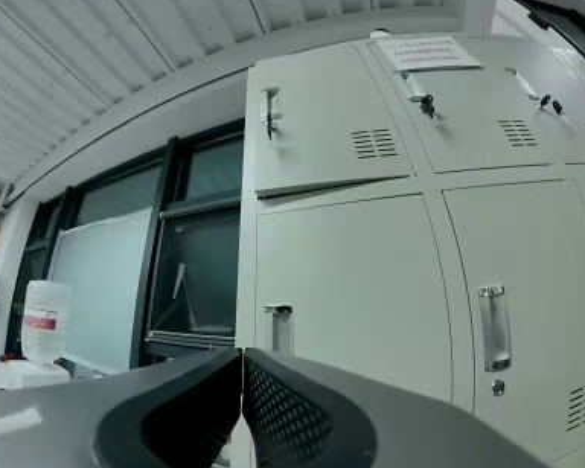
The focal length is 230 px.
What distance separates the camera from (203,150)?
170.2 centimetres

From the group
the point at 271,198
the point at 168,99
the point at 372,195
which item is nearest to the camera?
the point at 372,195

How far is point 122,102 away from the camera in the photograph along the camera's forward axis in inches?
57.73

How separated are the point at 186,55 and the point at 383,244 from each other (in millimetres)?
1816

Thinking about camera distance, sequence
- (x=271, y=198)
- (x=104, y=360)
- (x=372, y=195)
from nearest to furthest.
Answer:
(x=372, y=195) < (x=271, y=198) < (x=104, y=360)

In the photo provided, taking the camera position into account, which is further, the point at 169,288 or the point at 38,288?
the point at 169,288

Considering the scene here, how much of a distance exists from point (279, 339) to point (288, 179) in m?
0.247

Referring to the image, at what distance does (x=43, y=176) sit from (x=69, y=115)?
91.9 centimetres

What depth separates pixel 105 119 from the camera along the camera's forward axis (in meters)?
1.491

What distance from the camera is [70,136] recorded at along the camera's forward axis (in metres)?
1.593

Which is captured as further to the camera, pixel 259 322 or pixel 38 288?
pixel 38 288

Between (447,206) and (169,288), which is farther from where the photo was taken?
(169,288)

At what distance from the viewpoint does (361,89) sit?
1.410ft

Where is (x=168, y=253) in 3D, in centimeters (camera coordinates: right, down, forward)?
(-77.9, 12.2, 131.3)

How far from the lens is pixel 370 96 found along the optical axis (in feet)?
1.372

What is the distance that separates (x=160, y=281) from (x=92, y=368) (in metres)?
0.914

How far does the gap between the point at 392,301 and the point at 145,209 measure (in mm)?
1754

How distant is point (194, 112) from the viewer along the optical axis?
143.9 centimetres

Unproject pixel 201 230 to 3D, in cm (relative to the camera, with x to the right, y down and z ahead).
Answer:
(-57.4, -2.3, 138.9)

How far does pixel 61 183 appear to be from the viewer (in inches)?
71.35

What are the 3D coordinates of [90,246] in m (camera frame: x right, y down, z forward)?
(-1.725, 0.090, 1.523)

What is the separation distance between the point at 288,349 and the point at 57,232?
284.4 cm

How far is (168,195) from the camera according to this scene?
1430mm
